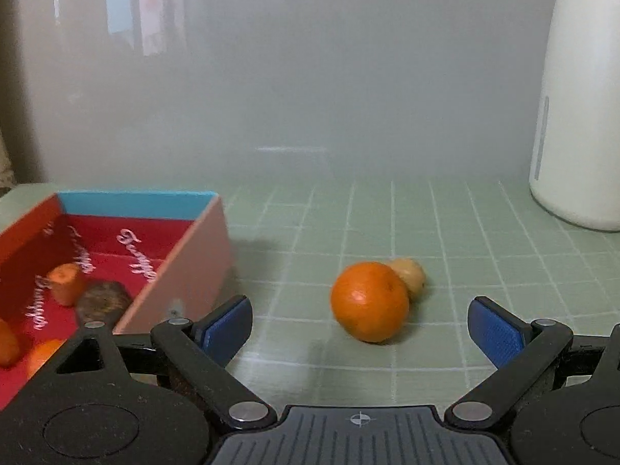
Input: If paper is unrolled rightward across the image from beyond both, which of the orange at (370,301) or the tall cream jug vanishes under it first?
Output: the orange
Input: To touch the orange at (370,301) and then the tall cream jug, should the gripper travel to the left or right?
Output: right
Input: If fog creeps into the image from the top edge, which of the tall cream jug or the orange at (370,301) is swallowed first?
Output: the tall cream jug
